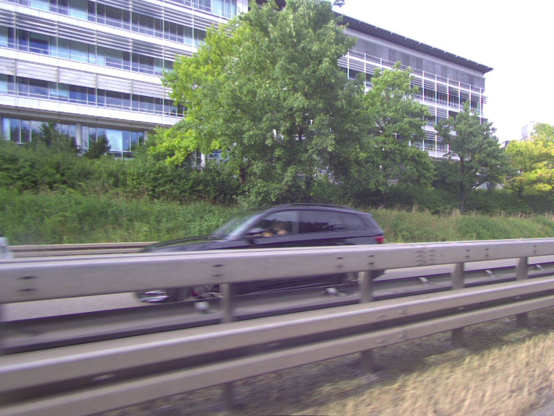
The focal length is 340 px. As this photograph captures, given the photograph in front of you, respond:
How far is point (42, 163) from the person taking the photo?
18.6 m

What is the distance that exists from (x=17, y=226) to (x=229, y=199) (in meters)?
16.3

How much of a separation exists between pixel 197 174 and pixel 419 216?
1518 cm

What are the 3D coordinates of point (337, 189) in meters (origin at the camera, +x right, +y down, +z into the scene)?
(5.15, -1.52, 28.46)

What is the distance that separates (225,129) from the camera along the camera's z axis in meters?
14.6

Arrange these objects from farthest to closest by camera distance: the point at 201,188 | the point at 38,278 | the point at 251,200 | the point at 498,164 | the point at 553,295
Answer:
1. the point at 498,164
2. the point at 201,188
3. the point at 251,200
4. the point at 38,278
5. the point at 553,295

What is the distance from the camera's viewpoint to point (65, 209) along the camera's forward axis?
14.2 meters

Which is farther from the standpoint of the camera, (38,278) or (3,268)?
(38,278)

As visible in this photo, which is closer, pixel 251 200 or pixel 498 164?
pixel 251 200

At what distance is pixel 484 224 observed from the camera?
24708mm

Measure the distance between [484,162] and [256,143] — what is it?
983 inches

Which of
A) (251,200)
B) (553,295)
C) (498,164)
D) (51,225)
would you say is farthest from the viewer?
(498,164)

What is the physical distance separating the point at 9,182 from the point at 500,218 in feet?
108

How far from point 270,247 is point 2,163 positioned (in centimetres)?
1987

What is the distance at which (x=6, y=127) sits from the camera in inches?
1117

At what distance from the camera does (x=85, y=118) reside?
98.0 feet

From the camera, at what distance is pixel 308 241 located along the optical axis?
279cm

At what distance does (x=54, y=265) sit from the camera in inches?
298

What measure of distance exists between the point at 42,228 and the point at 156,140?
16.0 m

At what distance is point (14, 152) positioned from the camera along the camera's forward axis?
18.2 metres

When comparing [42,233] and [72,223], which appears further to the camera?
[72,223]

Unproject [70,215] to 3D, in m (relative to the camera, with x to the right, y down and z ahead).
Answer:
(-8.07, 0.28, 14.04)

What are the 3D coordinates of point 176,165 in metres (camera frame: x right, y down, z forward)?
(-6.83, -2.79, 23.89)
